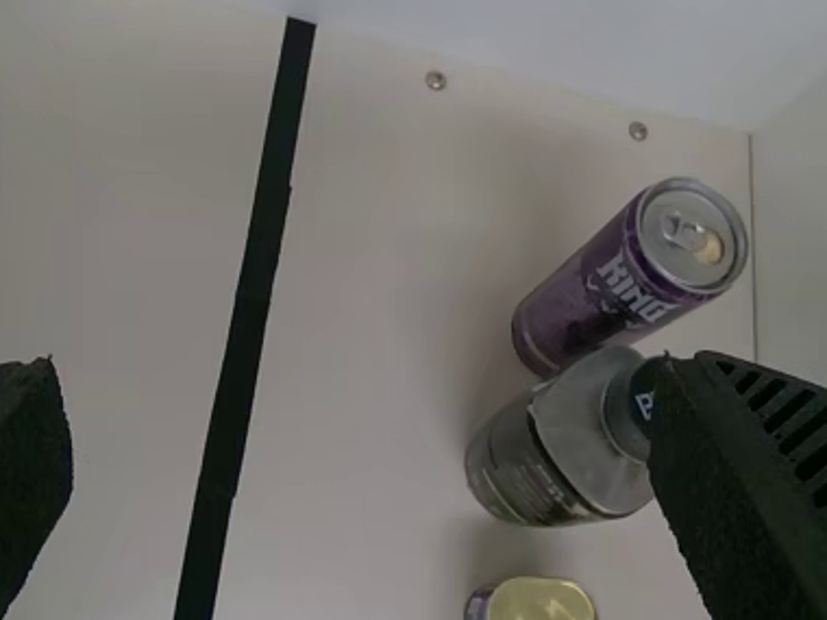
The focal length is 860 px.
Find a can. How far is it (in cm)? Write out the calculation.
Pixel: (673, 249)
Opposite edges: (598, 231), (653, 329)
Span in pixels = √((653 − 598)² + (329 − 231)²) = 112 px
True span ≈ 5.2 cm
Distance = focal length × true span ÷ span in pixels = 860 × 5.2 ÷ 112 = 39.9 cm
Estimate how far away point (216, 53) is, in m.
0.51
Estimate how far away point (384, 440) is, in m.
0.46
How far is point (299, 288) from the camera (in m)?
0.48
